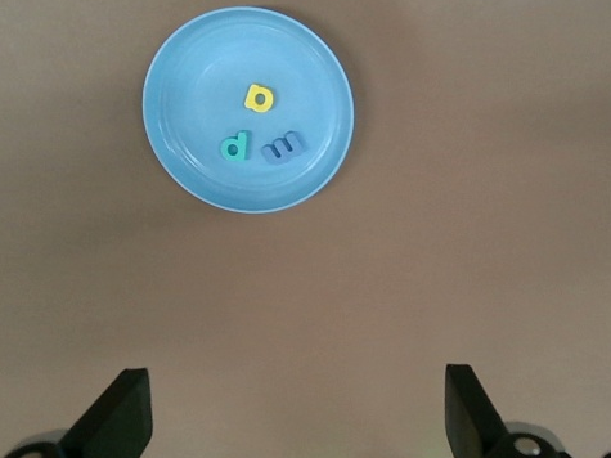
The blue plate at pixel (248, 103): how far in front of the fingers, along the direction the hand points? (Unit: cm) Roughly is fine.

roughly 33 centimetres

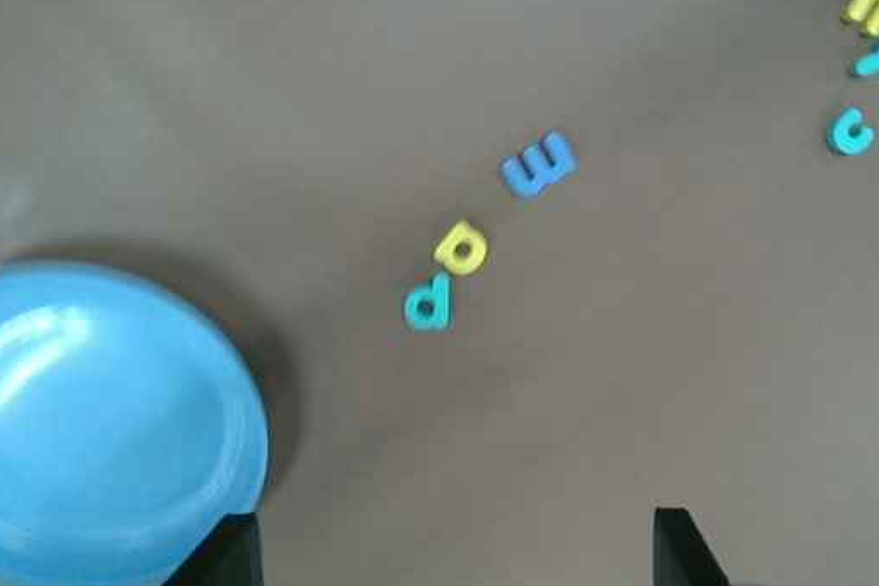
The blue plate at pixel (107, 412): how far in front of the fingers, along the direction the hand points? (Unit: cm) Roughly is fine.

roughly 21 centimetres

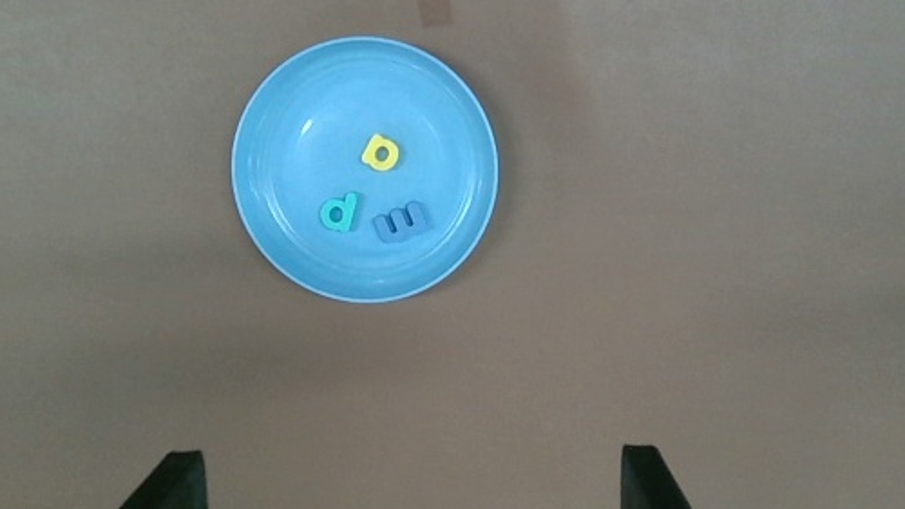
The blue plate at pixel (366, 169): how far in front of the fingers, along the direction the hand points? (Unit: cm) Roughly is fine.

roughly 38 centimetres

